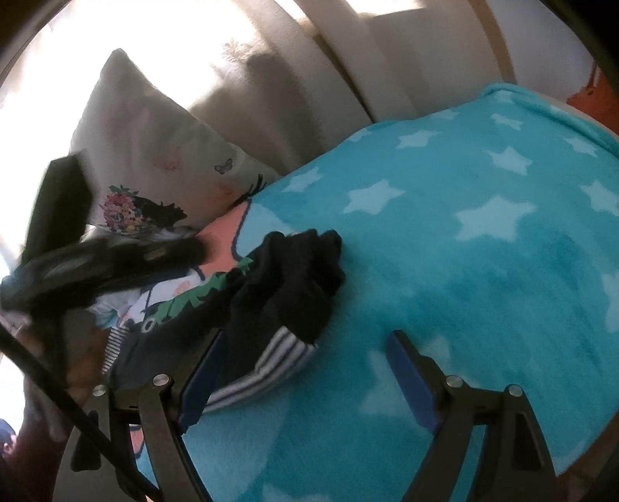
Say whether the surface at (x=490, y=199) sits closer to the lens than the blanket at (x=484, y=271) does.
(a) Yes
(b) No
b
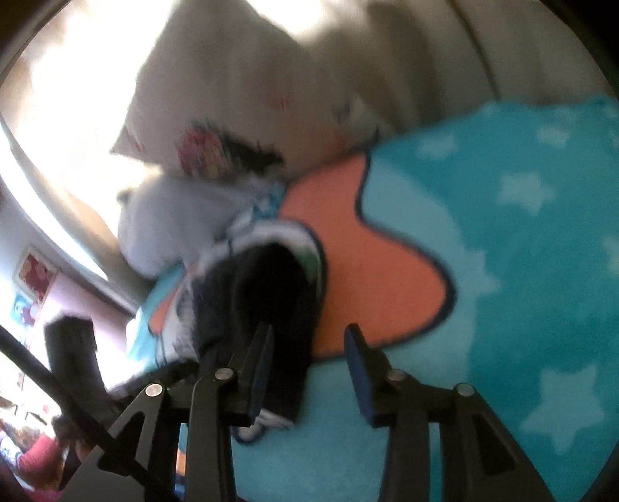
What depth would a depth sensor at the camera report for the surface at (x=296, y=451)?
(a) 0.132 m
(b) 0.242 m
a
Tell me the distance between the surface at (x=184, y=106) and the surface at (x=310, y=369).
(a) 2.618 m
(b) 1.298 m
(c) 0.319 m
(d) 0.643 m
c
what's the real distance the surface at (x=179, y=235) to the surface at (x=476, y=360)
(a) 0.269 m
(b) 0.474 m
b
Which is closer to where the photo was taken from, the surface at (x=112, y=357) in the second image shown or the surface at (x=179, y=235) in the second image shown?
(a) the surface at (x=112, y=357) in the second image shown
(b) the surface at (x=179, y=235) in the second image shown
b
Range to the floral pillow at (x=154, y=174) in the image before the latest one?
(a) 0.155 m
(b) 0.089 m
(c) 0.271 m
c
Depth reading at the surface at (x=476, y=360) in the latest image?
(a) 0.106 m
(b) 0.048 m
a
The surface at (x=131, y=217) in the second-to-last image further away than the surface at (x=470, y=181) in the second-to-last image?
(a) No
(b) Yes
b
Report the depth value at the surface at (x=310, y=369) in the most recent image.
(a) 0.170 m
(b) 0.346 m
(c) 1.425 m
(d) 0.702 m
a
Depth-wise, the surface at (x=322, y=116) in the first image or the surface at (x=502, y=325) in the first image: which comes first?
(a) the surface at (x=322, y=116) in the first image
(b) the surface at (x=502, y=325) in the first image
b
